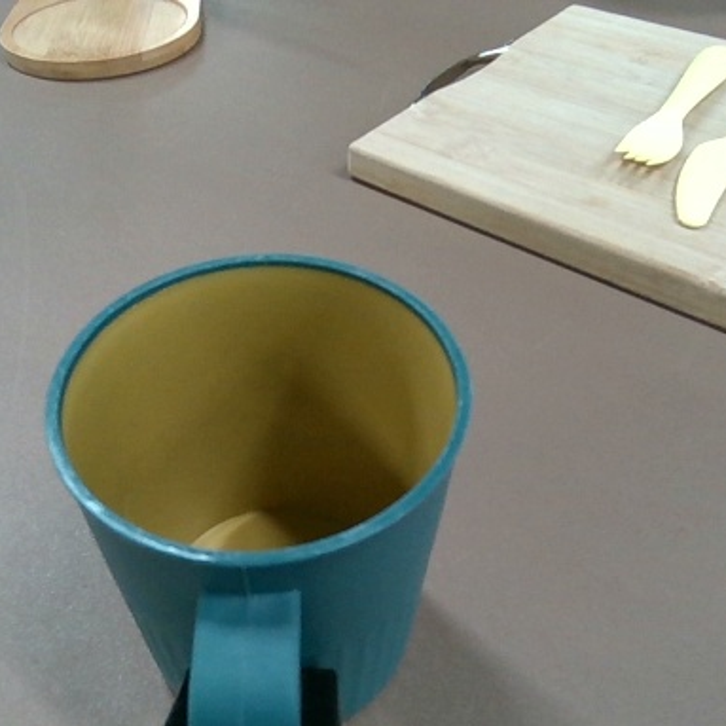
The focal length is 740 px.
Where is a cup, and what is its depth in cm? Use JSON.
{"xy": [258, 412], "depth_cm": 20.4}
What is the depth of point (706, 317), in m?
0.295
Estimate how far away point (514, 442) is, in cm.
25.9
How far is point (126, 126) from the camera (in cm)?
42.4
